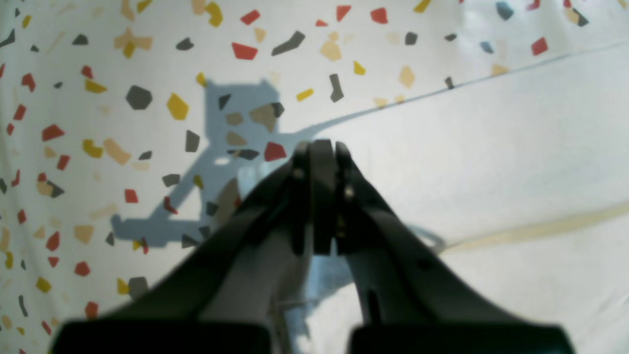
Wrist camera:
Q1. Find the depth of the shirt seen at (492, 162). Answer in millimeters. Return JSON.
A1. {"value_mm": 137}

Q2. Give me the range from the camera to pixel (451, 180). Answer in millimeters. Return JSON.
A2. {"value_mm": 140}

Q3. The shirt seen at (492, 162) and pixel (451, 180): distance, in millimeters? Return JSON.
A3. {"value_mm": 22}

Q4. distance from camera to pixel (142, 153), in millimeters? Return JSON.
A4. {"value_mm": 151}

